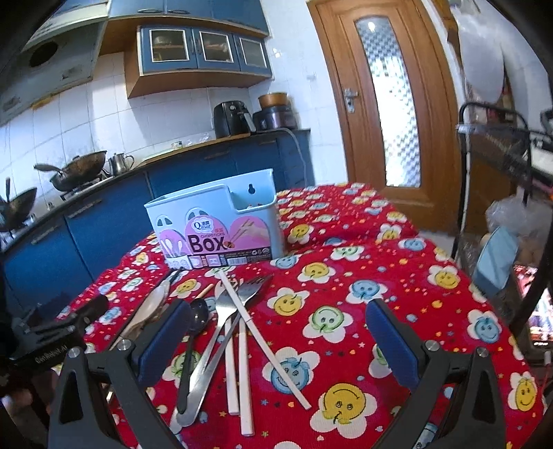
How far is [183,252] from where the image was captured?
283mm

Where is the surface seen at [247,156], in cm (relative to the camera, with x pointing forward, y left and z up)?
(109.5, 16.5, 45.8)

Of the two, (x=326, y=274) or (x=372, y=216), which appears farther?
(x=372, y=216)

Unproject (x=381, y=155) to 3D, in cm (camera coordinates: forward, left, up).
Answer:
(126.1, -71.9, 58.8)

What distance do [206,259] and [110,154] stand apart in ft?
3.919

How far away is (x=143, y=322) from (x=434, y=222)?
164.1 cm

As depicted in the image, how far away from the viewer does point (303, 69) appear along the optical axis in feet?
4.020

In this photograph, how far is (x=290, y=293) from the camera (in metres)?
0.204

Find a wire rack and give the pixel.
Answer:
(501, 165)

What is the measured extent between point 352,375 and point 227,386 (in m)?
0.084

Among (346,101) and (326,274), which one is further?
(346,101)

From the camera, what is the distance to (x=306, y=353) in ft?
0.447

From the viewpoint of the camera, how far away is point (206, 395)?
11.5 centimetres

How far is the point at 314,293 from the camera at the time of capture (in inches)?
7.62

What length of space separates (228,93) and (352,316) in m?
1.882

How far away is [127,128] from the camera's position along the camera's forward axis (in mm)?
924

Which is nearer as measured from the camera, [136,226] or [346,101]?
[136,226]

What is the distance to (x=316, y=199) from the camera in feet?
1.508
